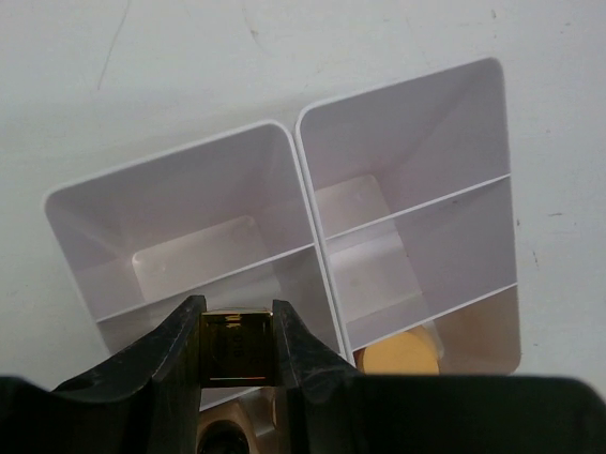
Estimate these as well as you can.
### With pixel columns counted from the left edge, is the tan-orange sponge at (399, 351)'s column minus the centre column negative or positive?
positive

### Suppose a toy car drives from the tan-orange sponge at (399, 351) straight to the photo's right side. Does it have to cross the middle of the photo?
no

